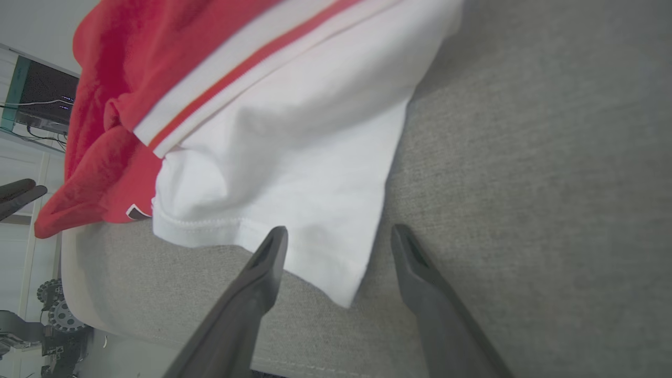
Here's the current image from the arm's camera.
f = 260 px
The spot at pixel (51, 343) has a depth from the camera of 1.095 m.
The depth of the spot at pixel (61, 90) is 1.111 m.
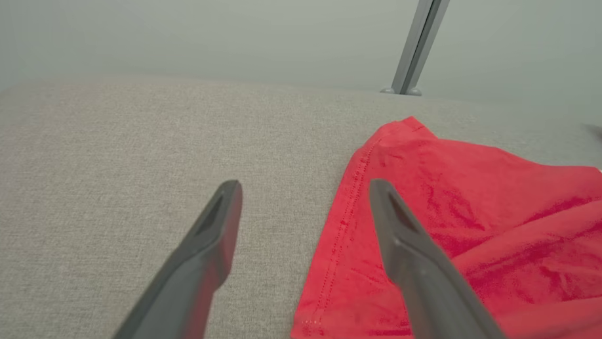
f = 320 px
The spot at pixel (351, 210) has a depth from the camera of 0.262 m.
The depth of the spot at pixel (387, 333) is 0.181 m.
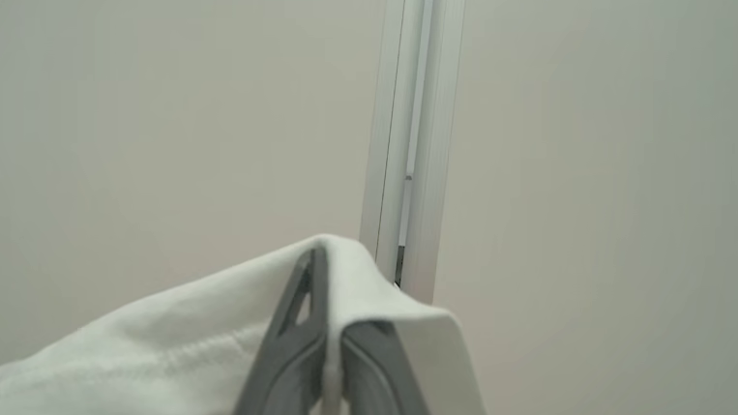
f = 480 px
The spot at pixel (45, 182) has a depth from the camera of 0.545 m.
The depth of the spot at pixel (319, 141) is 0.483 m.
